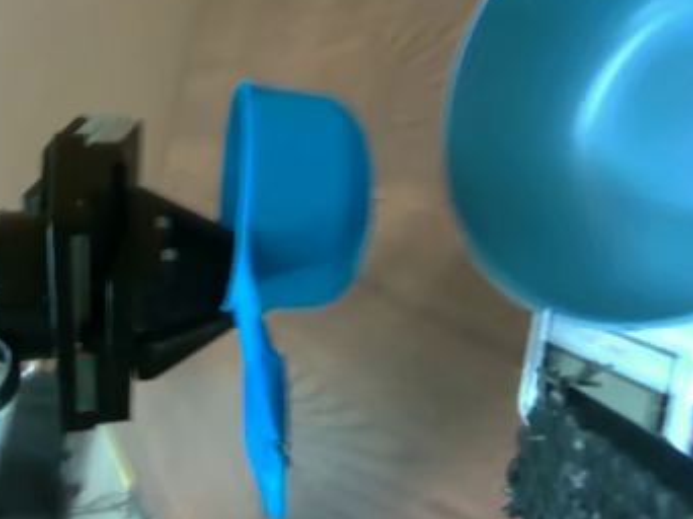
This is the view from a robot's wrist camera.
For this frame, decide whether the end effector is aligned with the blue scoop at (294, 173) to within 9 millimeters.

no

how far left-right is the blue bowl at (677, 153) relative to the hand

right: 166 millimeters

How far ahead along the tool axis is the blue scoop at (294, 173) from the TCP?

119 millimeters

